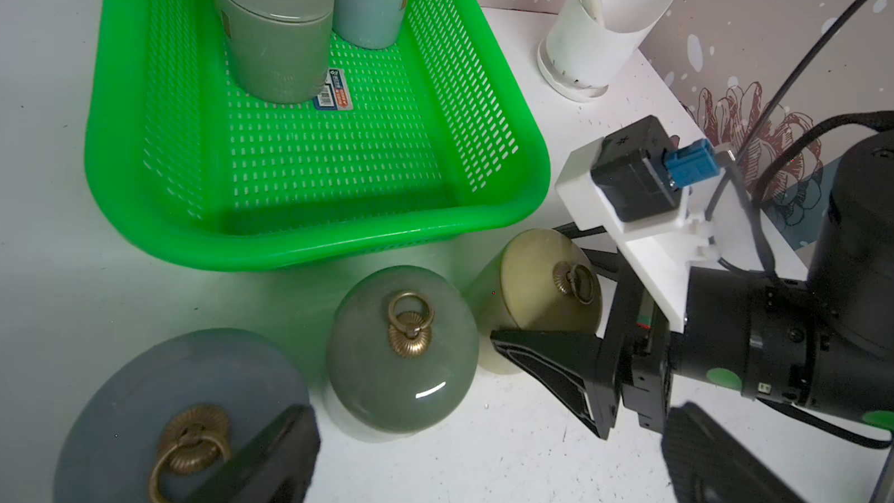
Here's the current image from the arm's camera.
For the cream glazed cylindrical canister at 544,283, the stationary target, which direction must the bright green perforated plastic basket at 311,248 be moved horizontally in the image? right
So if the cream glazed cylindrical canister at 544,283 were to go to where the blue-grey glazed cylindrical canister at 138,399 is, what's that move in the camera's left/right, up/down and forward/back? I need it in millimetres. 166 mm to the left; 22 mm down; 99 mm back
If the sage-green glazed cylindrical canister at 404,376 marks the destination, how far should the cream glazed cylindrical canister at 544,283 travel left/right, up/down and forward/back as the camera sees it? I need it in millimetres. 75 mm to the left; 30 mm down; 59 mm back
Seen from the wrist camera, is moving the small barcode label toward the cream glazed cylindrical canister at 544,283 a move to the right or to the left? right
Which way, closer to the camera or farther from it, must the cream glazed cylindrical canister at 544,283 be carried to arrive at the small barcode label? farther
